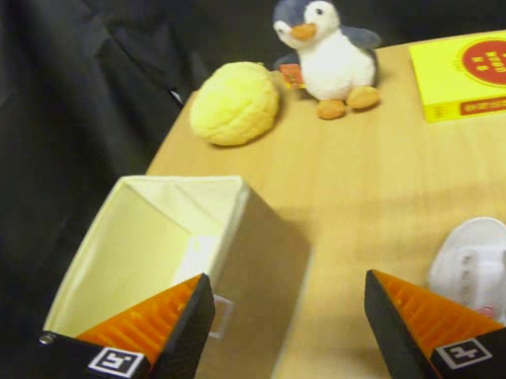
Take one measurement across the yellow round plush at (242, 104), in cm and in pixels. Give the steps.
Actual span ~ 14.1 cm
Edges: (192, 104), (279, 104)
Span in the image = 279 - 192 = 87 px
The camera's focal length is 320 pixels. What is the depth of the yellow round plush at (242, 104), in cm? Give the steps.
Depth = focal length * actual span / span in the image = 320 * 14.1 / 87 = 51.9 cm
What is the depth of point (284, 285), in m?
0.298
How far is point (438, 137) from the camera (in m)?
0.397
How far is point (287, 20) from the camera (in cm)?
42.4
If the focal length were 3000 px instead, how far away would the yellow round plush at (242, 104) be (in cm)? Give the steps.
Depth = focal length * actual span / span in the image = 3000 * 14.1 / 87 = 486.2 cm
